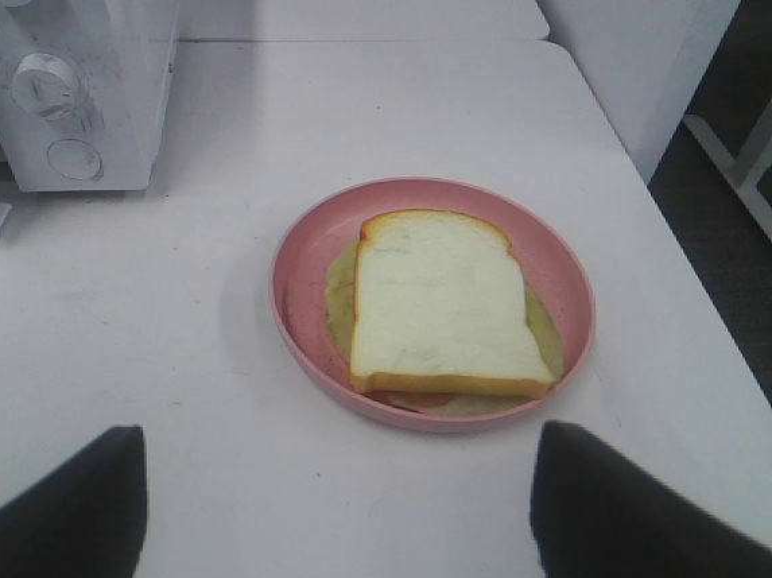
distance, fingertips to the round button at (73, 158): 424 millimeters.
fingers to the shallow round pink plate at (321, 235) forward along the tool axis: 368 millimeters.
